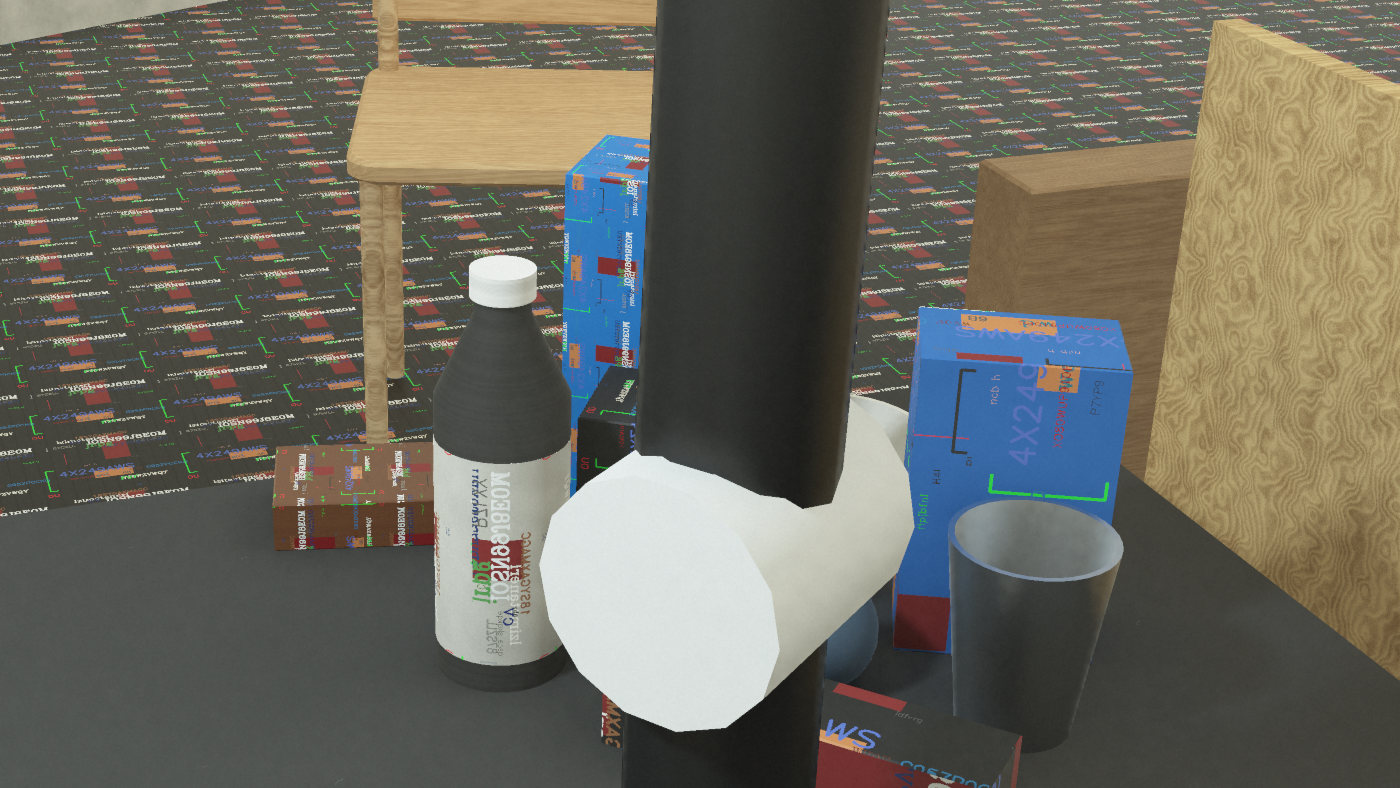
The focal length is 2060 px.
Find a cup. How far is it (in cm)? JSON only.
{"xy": [1027, 619], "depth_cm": 90.0}
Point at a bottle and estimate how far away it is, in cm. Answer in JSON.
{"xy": [498, 486], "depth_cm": 92.0}
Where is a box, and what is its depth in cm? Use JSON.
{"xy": [1002, 436], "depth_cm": 96.2}
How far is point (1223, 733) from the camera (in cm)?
96.2
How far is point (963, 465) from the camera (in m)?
0.97
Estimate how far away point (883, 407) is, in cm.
121.0
